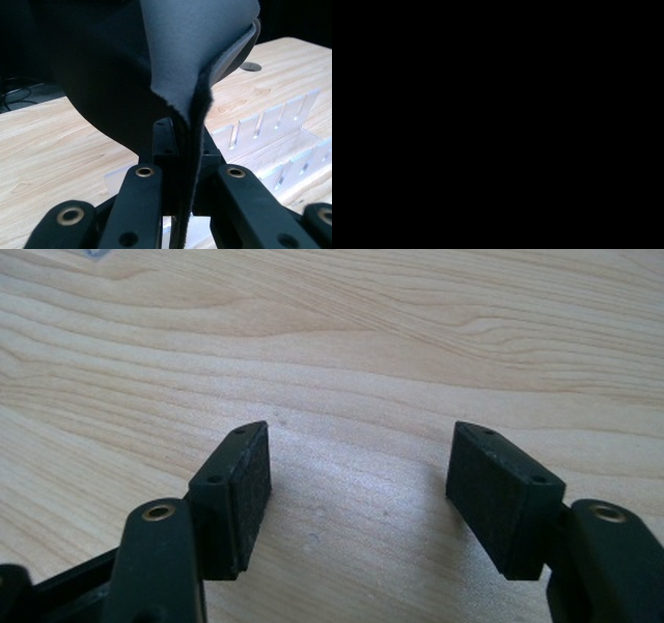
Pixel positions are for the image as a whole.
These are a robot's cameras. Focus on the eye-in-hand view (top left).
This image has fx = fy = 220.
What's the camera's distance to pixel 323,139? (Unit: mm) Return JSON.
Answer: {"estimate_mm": 327}
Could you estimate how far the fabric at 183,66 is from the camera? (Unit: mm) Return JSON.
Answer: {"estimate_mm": 66}
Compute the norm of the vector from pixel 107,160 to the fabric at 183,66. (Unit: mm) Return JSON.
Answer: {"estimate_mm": 247}
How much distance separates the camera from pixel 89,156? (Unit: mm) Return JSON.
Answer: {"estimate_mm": 294}
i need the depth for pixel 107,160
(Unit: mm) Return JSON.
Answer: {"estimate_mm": 289}
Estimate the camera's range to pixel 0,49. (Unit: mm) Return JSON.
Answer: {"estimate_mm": 1372}
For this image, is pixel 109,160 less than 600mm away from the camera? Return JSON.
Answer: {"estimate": true}
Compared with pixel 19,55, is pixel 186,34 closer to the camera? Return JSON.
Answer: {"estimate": true}
